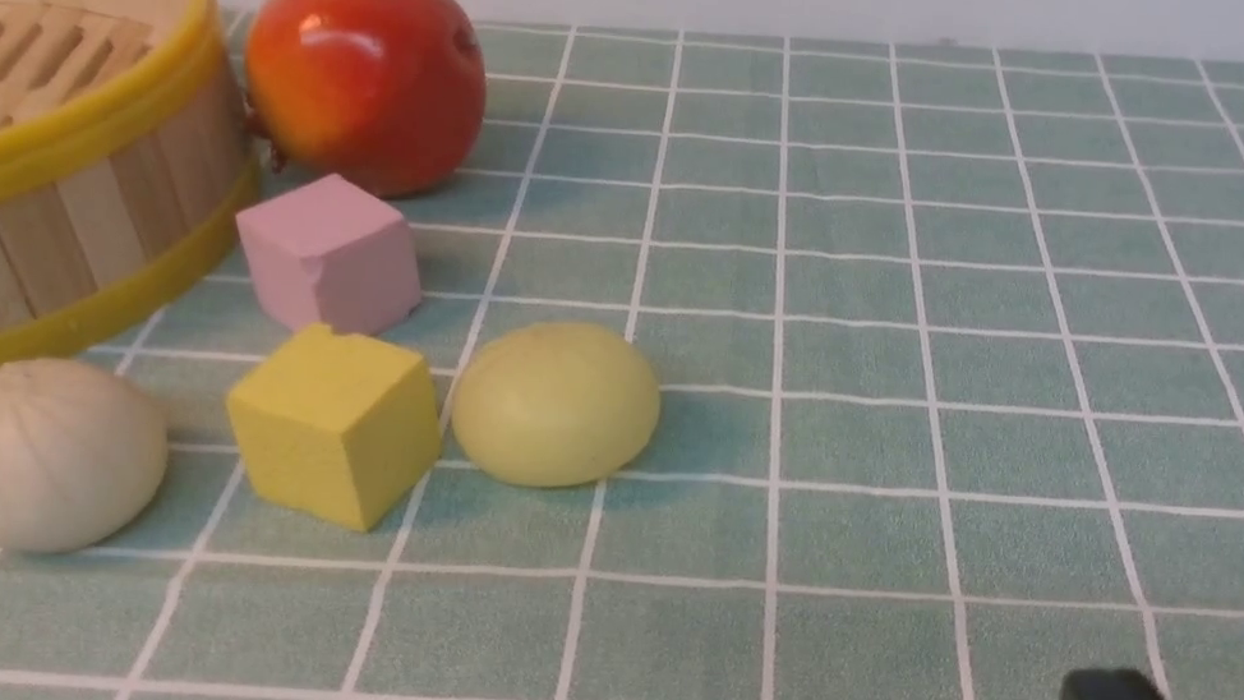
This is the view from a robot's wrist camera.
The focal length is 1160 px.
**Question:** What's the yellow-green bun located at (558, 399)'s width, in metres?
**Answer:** Approximately 0.056 metres.

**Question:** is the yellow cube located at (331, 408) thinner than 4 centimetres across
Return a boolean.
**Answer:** False

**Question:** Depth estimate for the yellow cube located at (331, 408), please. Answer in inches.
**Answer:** 11.3 inches from the camera.

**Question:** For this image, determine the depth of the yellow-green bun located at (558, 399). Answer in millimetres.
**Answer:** Roughly 301 millimetres.

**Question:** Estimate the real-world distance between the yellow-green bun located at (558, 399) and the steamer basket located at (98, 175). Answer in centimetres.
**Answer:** Around 15.7 centimetres, point to point.

